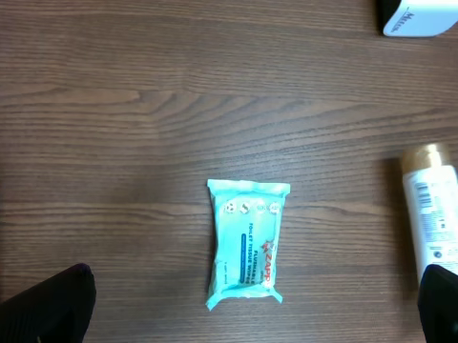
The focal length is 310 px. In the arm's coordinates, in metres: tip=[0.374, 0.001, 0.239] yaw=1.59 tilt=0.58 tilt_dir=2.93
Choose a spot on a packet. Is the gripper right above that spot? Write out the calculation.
Packet: pixel (246, 200)
Going straight down, the gripper lands at: (216, 229)
Gap right in the picture: about 0.030 m
Gap up in the picture: about 0.029 m
Picture right, in the arm's axes = (cos(yaw), sin(yaw)) = (cos(1.59), sin(1.59)) = (-0.019, 1.000)
Picture up, in the arm's axes = (-sin(yaw), cos(yaw)) = (-1.000, -0.019)
Move = gap right * picture right + gap up * picture up = 0.030 * (-0.019, 1.000) + 0.029 * (-1.000, -0.019) = (-0.030, 0.029) m
New position = tip + move = (0.374, 0.001) + (-0.030, 0.029) = (0.344, 0.030) m
Distance to move = sqrt((-0.030)^2 + 0.029^2) = 0.042 m
Lined up (within 0.02 m)? 0.042 >= 0.02, so no
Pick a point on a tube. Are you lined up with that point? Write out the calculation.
Tube: pixel (446, 244)
Going straight down, the gripper lands at: (216, 229)
Gap right in the picture: about 0.226 m
Gap up in the picture: about -0.012 m
Picture right, in the arm's axes = (cos(yaw), sin(yaw)) = (cos(1.59), sin(1.59)) = (-0.019, 1.000)
Picture up, in the arm's axes = (-sin(yaw), cos(yaw)) = (-1.000, -0.019)
Move = gap right * picture right + gap up * picture up = 0.226 * (-0.019, 1.000) + (-0.012) * (-1.000, -0.019) = (0.008, 0.226) m
New position = tip + move = (0.374, 0.001) + (0.008, 0.226) = (0.382, 0.227) m
Distance to move = sqrt(0.008^2 + 0.226^2) = 0.226 m
Lined up (within 0.02 m)? 0.226 >= 0.02, so no
